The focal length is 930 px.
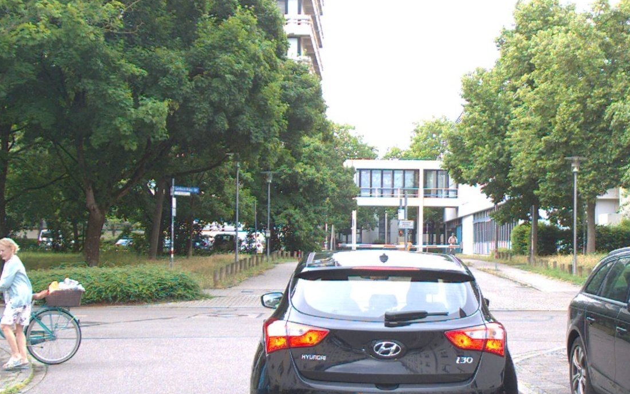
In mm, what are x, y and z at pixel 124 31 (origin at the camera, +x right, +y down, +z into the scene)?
(-5727, -4732, 28648)

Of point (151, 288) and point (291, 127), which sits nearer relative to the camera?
point (151, 288)

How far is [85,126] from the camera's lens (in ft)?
97.0

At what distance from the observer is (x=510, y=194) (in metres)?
51.2

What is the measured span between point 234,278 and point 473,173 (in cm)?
1947

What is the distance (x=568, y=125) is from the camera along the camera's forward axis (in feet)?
135

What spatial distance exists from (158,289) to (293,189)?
33456 millimetres

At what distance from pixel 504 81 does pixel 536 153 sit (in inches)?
327

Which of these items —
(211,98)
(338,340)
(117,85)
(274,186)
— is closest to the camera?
(338,340)

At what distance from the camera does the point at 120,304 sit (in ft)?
77.4

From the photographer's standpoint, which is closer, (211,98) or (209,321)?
(209,321)

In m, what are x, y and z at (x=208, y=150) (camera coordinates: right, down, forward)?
(-3.93, -1.64, 34.88)

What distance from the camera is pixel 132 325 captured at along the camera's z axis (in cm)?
1775

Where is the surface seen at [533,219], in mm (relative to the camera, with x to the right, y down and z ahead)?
(12039, 1175, 50720)

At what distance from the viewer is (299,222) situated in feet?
184

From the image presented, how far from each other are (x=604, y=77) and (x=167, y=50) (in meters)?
21.4

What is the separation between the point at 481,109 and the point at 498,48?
490 centimetres

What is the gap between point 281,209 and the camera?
186 ft

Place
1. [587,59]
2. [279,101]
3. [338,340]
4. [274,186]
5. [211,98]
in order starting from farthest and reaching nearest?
[274,186] > [587,59] > [279,101] > [211,98] > [338,340]

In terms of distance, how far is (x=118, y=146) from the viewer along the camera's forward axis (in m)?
27.8

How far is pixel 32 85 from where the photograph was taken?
96.5ft

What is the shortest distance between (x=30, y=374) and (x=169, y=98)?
1794 cm

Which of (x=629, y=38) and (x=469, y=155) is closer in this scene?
(x=629, y=38)
